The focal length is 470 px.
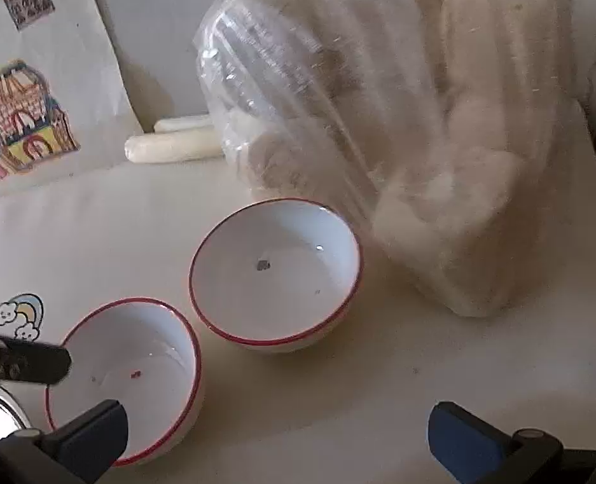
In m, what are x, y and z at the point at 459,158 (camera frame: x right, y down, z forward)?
(0.065, -0.035, 0.184)

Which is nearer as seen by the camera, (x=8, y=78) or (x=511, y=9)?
(x=511, y=9)

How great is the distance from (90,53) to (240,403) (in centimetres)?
26.8

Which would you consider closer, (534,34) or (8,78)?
(534,34)

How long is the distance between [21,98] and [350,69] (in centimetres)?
28.4

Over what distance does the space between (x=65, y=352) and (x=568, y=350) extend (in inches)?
9.67

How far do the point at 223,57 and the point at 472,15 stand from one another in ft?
0.40

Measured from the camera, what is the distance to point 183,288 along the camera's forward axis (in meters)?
0.28

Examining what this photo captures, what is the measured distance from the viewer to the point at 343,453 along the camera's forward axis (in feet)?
0.65

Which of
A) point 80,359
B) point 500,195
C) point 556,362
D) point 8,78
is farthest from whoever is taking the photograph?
point 8,78

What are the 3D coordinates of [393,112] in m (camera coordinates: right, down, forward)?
(0.038, -0.053, 0.185)

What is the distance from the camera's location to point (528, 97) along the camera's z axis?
18.4cm

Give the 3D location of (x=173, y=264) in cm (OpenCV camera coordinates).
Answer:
(-7.8, 1.4, 29.1)

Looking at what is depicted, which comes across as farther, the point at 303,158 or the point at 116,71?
the point at 116,71

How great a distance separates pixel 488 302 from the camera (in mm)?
213

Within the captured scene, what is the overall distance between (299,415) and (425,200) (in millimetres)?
114

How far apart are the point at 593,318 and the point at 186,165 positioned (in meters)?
0.29

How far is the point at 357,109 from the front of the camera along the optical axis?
20.8cm

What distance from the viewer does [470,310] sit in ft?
0.72

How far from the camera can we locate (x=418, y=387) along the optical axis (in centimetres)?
21.1

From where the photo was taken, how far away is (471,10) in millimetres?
198

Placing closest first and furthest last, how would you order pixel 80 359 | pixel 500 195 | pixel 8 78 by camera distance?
pixel 500 195 < pixel 80 359 < pixel 8 78

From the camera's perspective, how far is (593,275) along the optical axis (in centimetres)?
22.7
